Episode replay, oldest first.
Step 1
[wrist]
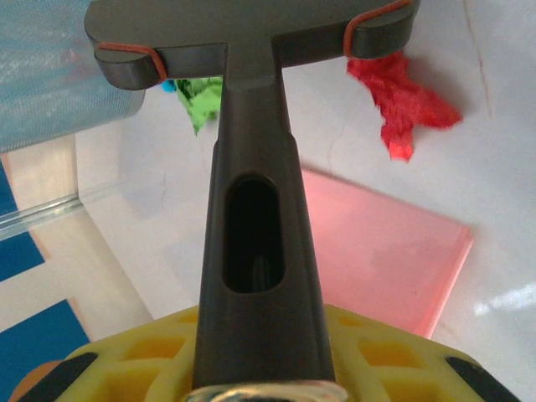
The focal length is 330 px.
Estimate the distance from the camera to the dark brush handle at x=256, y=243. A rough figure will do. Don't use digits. seven centimetres
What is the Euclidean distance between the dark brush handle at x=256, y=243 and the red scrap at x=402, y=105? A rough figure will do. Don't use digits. thirteen centimetres
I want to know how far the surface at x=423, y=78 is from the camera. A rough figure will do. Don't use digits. eighteen centimetres
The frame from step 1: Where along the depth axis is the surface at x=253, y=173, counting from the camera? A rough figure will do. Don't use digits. seven centimetres
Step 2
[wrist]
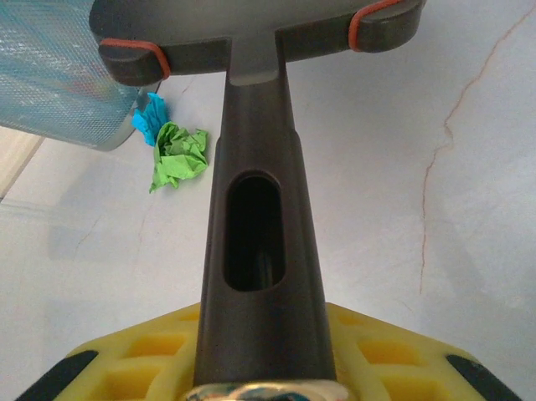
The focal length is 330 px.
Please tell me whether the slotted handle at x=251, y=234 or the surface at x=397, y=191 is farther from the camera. the surface at x=397, y=191
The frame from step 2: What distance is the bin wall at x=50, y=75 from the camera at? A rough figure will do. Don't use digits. thirty centimetres
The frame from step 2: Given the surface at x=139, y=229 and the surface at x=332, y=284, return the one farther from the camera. the surface at x=139, y=229
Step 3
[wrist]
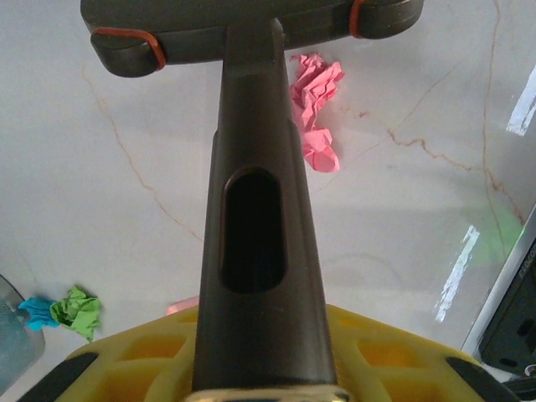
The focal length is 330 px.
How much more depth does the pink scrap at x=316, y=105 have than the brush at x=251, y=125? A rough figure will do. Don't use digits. twelve centimetres
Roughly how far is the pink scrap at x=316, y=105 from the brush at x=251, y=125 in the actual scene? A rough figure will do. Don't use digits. thirteen centimetres
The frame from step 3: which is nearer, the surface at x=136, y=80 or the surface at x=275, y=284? the surface at x=275, y=284
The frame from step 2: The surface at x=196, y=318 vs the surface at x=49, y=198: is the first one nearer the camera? yes
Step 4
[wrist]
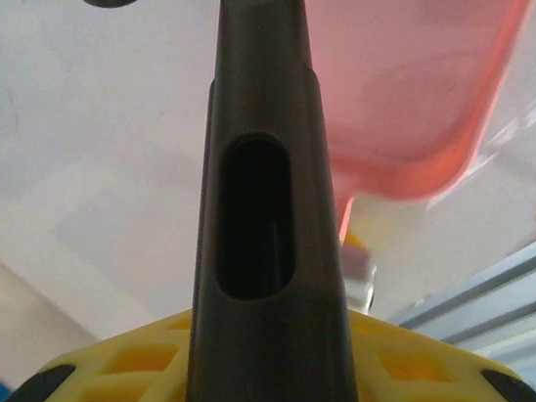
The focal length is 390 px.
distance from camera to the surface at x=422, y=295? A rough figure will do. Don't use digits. thirty centimetres
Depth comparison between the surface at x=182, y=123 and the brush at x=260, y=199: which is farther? the surface at x=182, y=123
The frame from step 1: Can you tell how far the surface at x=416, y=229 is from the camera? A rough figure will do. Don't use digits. twenty-one centimetres
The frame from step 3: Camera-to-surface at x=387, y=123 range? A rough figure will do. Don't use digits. twenty-one centimetres
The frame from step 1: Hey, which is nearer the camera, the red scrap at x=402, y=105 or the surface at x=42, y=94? the red scrap at x=402, y=105
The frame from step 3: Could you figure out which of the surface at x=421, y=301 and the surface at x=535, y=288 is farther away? the surface at x=421, y=301
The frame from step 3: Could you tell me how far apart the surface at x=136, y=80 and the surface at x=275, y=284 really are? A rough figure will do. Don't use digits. twenty-four centimetres
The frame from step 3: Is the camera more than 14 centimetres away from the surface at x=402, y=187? yes
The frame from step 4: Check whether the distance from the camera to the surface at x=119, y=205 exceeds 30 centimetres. yes
